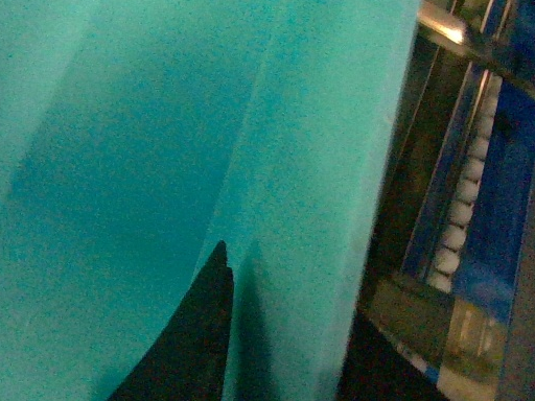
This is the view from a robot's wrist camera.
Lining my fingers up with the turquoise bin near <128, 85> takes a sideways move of 0.048 m to the left.
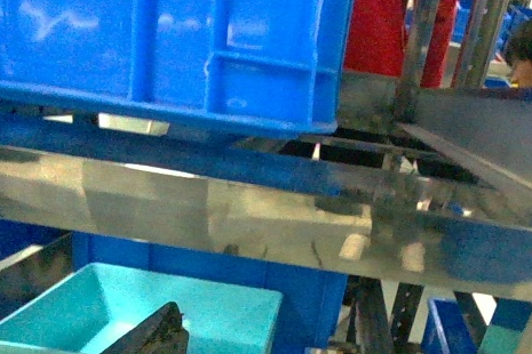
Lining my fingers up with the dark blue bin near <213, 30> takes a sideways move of 0.056 m to the left.
